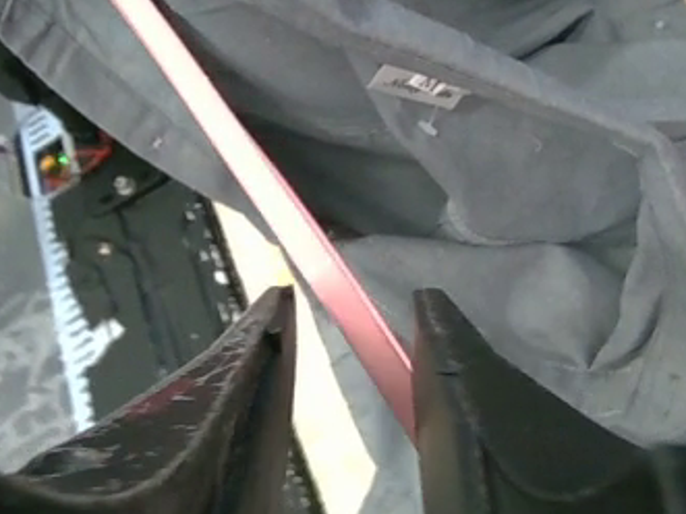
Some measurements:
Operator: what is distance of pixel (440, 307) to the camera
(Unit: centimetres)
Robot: Measured from the camera, pixel (440, 307) is 12.6cm away.
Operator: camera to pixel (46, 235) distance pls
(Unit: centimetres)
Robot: The range from the camera to pixel (46, 235) is 62.6cm.
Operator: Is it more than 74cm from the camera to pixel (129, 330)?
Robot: no
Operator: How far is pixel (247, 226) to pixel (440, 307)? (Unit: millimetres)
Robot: The 3D distance between pixel (247, 226) and pixel (440, 307) comes to 443mm.
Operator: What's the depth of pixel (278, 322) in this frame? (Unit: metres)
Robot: In this image, the depth of pixel (278, 322) is roughly 0.122m.
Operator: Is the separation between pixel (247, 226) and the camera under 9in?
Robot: no
